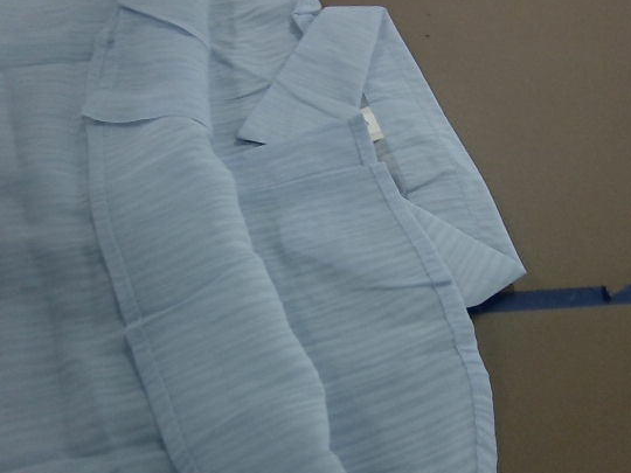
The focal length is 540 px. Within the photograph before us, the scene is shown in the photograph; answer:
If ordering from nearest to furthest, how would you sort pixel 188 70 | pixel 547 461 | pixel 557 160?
pixel 547 461, pixel 557 160, pixel 188 70

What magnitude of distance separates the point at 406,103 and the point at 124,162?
0.522ft

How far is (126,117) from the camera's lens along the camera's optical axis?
30.4 cm

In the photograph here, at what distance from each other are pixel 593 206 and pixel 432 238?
0.09m

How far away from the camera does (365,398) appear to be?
0.22m

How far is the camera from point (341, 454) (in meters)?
0.21

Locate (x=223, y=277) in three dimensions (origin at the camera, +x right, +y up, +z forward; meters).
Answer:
(-0.041, -0.018, 0.246)

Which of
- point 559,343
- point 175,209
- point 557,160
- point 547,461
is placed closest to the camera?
point 547,461

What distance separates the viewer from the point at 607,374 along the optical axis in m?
0.23

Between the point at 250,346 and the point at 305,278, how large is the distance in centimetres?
4.1

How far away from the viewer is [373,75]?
1.067 ft

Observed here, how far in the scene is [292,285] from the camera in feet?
0.81

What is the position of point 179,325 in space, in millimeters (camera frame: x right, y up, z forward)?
(-58, -38, 235)

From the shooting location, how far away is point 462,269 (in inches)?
9.83

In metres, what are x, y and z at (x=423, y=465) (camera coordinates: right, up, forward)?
(0.042, -0.089, 0.209)

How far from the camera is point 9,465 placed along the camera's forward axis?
0.688ft

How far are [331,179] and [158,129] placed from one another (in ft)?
0.33

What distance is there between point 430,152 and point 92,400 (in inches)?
7.96

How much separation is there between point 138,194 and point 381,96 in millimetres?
147

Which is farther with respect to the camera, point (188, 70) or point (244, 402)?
point (188, 70)

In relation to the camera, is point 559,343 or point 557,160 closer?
point 559,343

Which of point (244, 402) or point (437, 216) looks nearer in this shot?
point (244, 402)

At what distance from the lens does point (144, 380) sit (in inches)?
8.87
